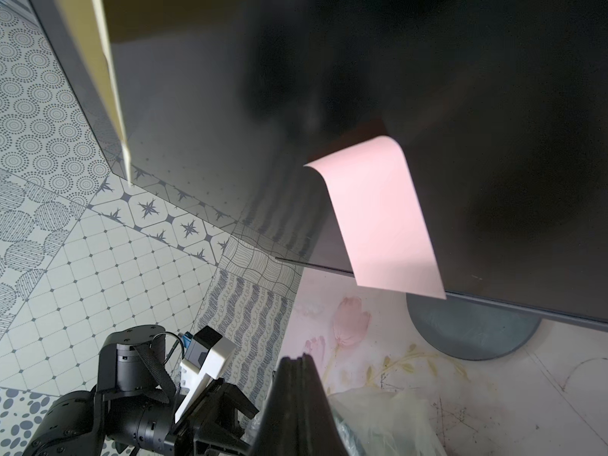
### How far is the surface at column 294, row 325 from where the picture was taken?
29.4 in

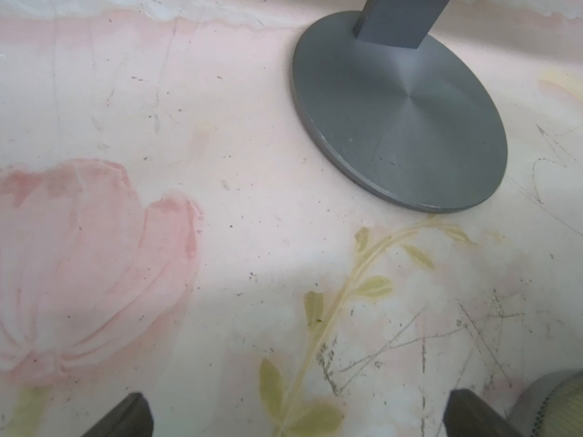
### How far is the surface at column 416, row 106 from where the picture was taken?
10.3 in

